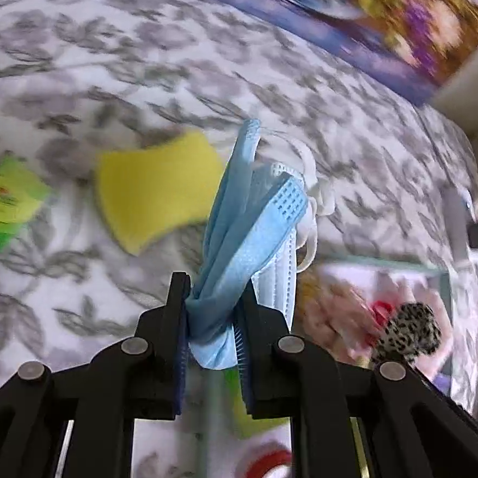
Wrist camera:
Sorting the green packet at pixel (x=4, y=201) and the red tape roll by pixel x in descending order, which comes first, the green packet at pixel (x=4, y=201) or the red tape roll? the red tape roll
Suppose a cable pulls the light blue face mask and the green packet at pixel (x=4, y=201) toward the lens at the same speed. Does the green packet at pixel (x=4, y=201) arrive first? no
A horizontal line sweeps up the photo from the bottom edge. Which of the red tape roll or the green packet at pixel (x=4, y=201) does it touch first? the red tape roll
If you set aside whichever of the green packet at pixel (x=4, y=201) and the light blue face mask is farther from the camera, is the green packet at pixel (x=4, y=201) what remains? no
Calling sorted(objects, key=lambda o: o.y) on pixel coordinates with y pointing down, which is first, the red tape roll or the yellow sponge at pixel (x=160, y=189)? the yellow sponge
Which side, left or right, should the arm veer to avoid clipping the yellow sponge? right
